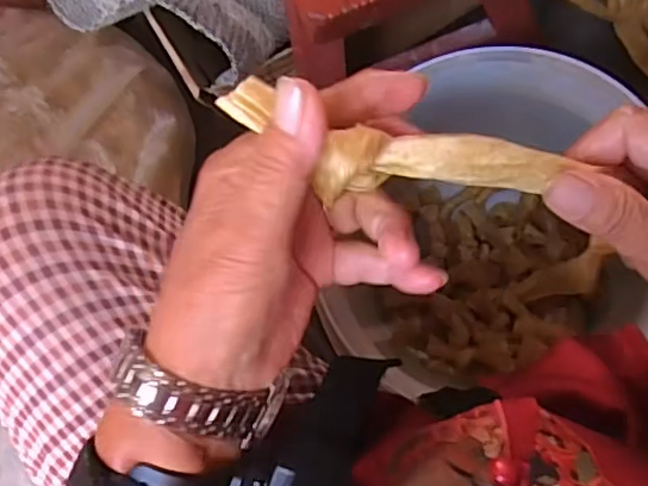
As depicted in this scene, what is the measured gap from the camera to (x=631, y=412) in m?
0.334

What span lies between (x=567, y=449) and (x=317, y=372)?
0.166 m

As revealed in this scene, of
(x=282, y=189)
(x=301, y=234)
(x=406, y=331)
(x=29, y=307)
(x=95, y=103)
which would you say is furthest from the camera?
(x=406, y=331)

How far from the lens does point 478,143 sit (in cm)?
25.2

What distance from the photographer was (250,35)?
0.478 m

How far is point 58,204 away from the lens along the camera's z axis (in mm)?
348

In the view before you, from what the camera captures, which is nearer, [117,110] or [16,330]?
[16,330]

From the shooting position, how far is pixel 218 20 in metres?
0.459

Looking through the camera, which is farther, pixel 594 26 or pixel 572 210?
pixel 594 26

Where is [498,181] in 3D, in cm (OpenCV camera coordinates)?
(6.7, -2.3, 25.9)

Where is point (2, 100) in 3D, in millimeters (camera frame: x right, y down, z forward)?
(-247, -110, 539)

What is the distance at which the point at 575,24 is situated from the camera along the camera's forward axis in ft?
2.274

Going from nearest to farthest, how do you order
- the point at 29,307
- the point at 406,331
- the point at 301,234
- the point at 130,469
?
the point at 130,469 < the point at 301,234 < the point at 29,307 < the point at 406,331

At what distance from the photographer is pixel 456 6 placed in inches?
23.08

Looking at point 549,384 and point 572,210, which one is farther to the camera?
point 549,384

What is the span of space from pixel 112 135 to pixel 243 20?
17.5 centimetres

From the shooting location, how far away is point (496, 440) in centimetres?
26.4

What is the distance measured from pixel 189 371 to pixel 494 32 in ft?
1.260

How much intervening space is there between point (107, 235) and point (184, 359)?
140mm

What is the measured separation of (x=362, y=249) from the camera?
0.287 metres

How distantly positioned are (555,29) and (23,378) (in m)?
0.605

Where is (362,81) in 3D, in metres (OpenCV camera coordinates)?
(0.014, -0.060, 0.253)

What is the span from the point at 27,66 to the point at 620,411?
53.3 centimetres
